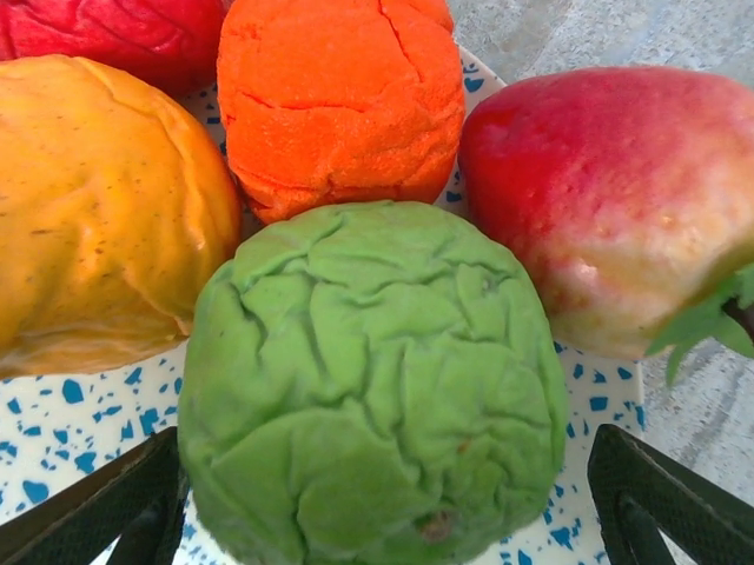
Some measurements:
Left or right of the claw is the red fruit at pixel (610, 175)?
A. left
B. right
B. right
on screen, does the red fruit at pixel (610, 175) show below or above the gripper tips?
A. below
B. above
B. above
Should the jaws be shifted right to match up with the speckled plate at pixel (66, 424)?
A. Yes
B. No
B. No
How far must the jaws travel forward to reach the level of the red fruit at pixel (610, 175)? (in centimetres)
0.9cm
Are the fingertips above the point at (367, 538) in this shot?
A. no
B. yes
B. yes
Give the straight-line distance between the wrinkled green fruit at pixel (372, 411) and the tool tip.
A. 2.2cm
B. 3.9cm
B. 3.9cm
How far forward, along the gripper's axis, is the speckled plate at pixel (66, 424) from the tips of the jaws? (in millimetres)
22mm
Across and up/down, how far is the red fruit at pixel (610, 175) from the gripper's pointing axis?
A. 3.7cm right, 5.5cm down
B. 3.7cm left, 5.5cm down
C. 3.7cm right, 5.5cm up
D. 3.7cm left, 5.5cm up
C. 3.7cm right, 5.5cm up
